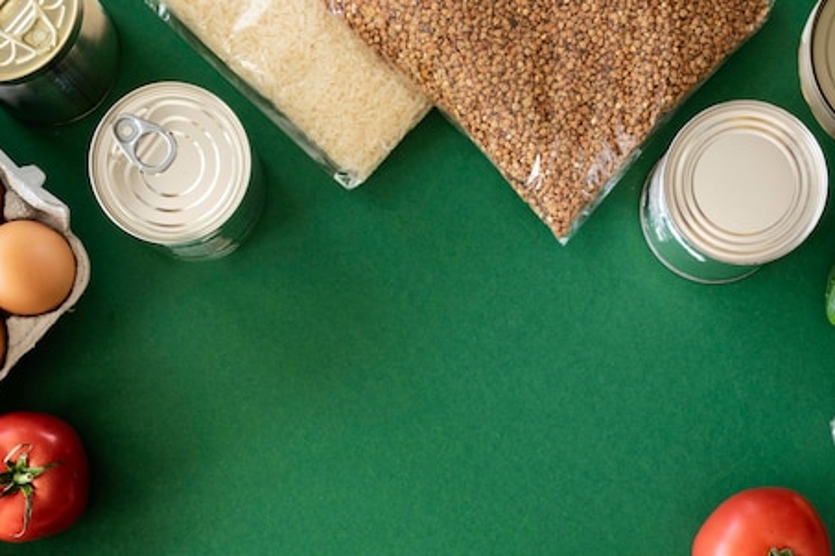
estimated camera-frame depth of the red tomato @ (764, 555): 64.4 cm
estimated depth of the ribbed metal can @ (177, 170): 66.4 cm
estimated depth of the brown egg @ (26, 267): 64.1 cm
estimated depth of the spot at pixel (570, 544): 69.6 cm
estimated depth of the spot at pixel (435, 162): 70.7 cm
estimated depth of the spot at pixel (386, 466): 70.2 cm
